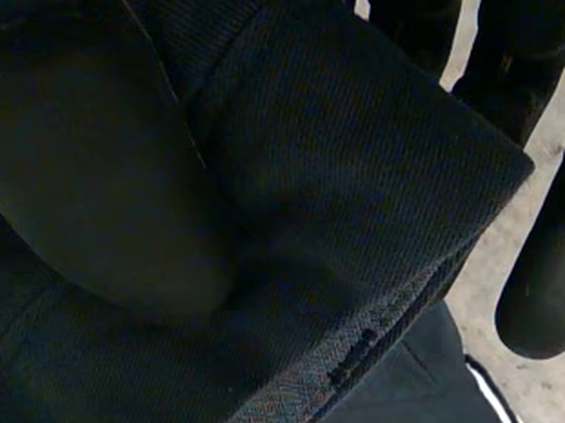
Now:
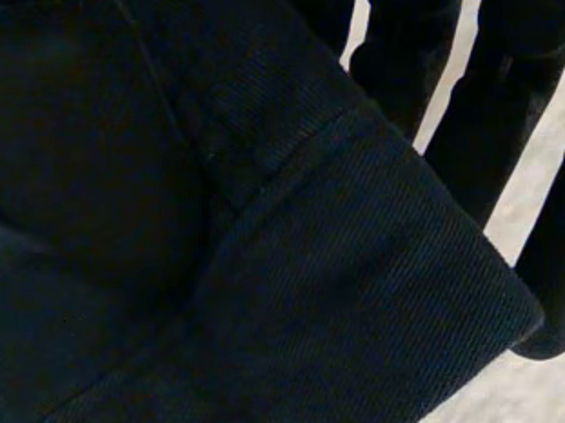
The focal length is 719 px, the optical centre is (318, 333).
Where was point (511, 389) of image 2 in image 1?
out of view
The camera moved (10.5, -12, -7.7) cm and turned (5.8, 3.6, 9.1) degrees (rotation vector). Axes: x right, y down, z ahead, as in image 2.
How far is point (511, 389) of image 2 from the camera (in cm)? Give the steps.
In image 1: out of view, so can't triangulate
Depth ≈ 57.8 cm
